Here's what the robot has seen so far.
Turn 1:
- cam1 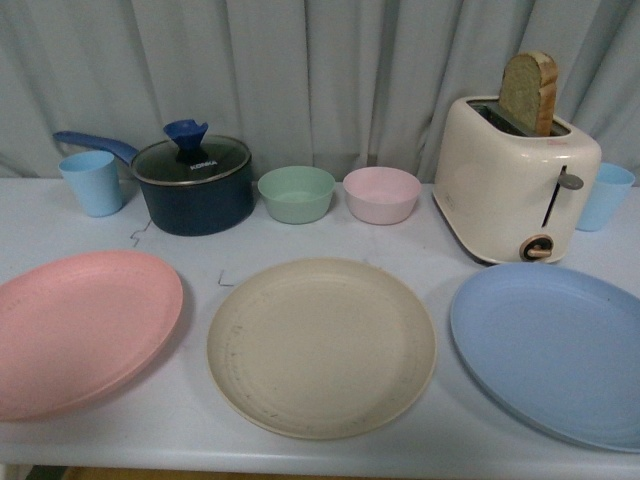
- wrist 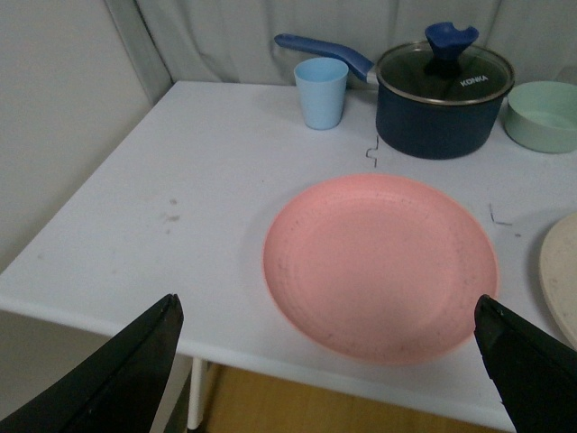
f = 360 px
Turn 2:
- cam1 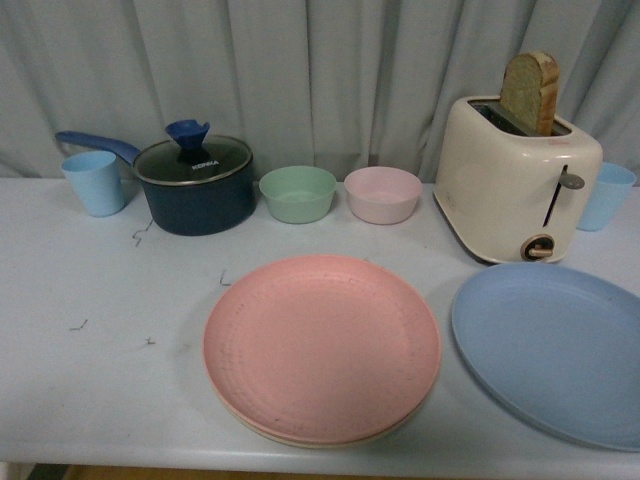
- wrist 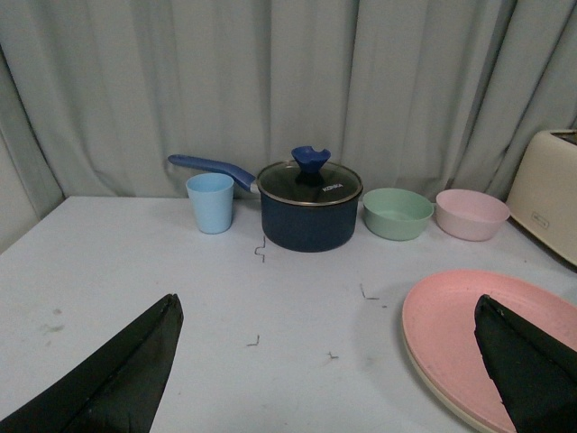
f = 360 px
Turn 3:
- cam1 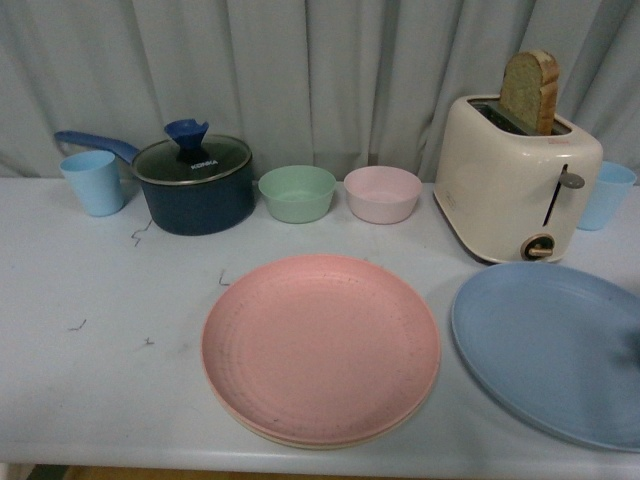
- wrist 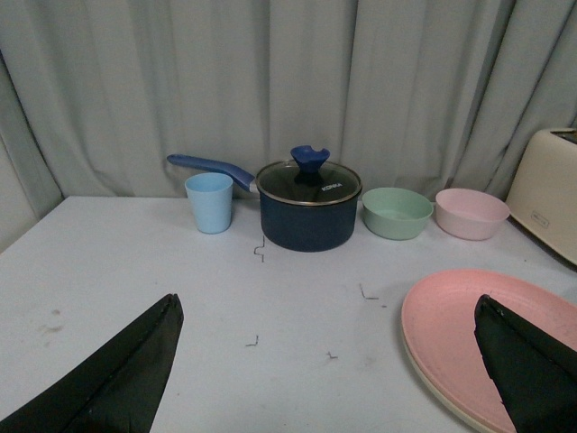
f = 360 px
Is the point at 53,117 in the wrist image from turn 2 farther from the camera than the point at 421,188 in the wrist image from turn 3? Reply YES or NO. NO
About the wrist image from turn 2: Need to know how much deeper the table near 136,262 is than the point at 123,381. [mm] 468 millimetres
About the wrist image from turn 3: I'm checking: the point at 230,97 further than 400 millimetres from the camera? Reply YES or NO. YES
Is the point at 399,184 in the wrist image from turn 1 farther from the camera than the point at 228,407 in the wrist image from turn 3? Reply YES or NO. YES
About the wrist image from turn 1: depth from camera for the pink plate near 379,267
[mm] 379 millimetres
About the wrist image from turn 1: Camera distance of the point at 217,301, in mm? 365 millimetres
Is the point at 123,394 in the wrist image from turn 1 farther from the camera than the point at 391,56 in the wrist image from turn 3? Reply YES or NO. NO
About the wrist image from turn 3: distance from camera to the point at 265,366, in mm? 383 millimetres
